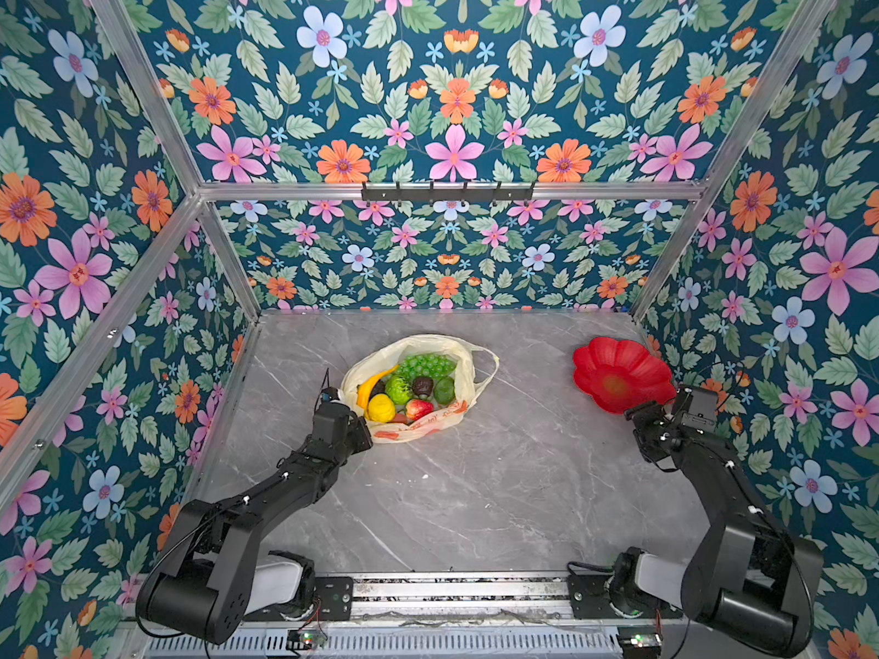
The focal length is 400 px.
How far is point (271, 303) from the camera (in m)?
1.257
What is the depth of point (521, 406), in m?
1.028
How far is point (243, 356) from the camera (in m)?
1.186
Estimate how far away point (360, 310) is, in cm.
126.3
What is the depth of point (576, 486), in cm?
89.4
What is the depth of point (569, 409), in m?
1.017
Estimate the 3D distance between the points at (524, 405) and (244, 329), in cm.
86.5
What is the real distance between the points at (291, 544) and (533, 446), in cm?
57.2
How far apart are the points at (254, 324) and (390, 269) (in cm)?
47.2
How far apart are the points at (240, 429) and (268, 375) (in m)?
0.160
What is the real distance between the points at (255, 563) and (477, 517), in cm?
46.0
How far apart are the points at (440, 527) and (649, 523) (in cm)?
44.2
